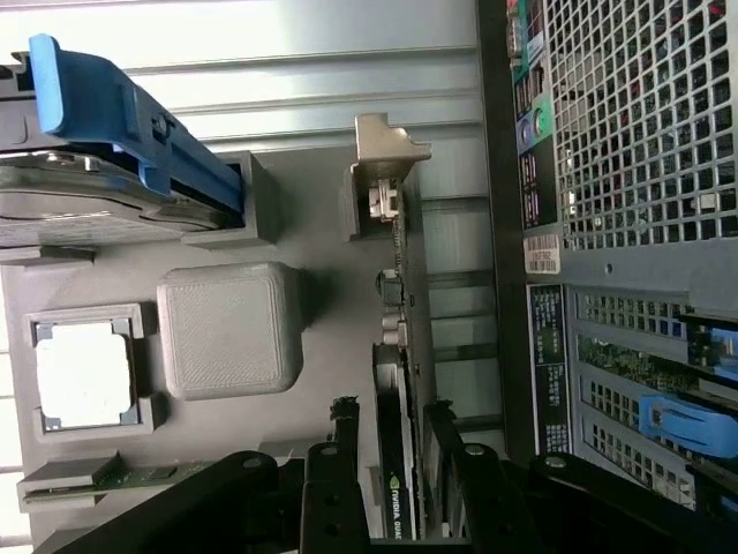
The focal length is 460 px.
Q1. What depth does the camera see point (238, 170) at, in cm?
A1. About 19.8 cm

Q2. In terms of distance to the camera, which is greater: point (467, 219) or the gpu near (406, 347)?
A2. Point (467, 219)

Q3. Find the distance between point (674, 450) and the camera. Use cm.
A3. About 13.3 cm

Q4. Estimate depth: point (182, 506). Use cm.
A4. About 8.2 cm

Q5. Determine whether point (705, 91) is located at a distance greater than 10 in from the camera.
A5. No

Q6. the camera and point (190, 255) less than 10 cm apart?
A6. No

